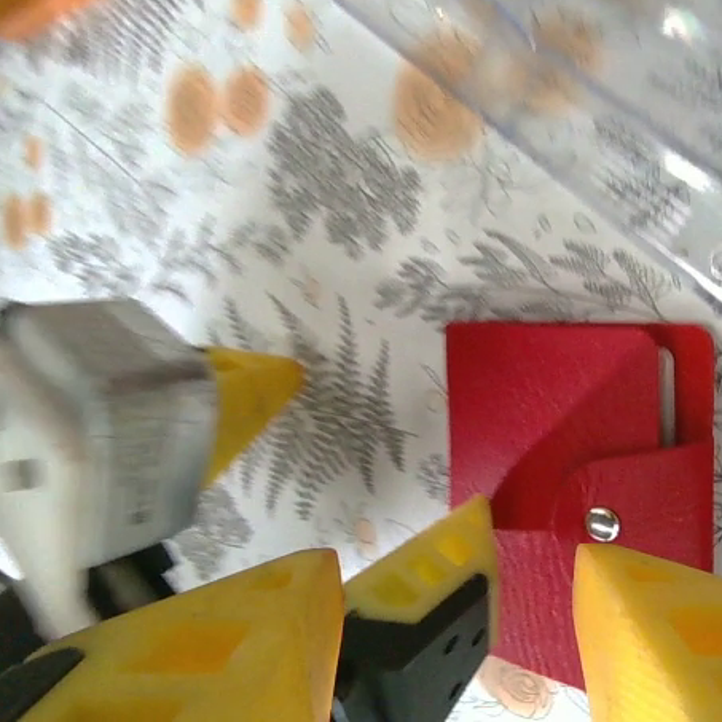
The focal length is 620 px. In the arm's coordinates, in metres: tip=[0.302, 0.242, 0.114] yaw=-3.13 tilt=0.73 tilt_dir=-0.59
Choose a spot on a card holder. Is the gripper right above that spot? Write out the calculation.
Card holder: pixel (566, 419)
Spot straight below the gripper: (652, 456)
Gap right in the picture ≈ -0.025 m
Gap up in the picture ≈ 0.008 m
Picture right, in the arm's axes = (cos(yaw), sin(yaw)) = (cos(-3.13), sin(-3.13)) = (-1.000, -0.012)
Picture up, in the arm's axes = (-sin(yaw), cos(yaw)) = (0.012, -1.000)
Move = gap right × picture right + gap up × picture up = -0.025 × (-1.000, -0.012) + 0.008 × (0.012, -1.000) = (0.025, -0.008) m
Target = tip + move = (0.302, 0.242) + (0.025, -0.008) = (0.327, 0.234) m
Length of the move = √(0.025² + (-0.008)²) = 0.026 m
Lined up (within 0.02 m)? 0.026 ≥ 0.02, so no
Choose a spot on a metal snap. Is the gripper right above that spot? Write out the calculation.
Metal snap: pixel (603, 520)
Spot straight below the gripper: (652, 456)
Gap right in the picture ≈ -0.013 m
Gap up in the picture ≈ -0.019 m
Picture right, in the arm's axes = (cos(yaw), sin(yaw)) = (cos(-3.13), sin(-3.13)) = (-1.000, -0.012)
Picture up, in the arm's axes = (-sin(yaw), cos(yaw)) = (0.012, -1.000)
Move = gap right × picture right + gap up × picture up = -0.013 × (-1.000, -0.012) + (-0.019) × (0.012, -1.000) = (0.013, 0.019) m
Target = tip + move = (0.302, 0.242) + (0.013, 0.019) = (0.315, 0.261) m
Length of the move = √(0.013² + 0.019²) = 0.023 m
Lined up (within 0.02 m)? 0.023 ≥ 0.02, so no
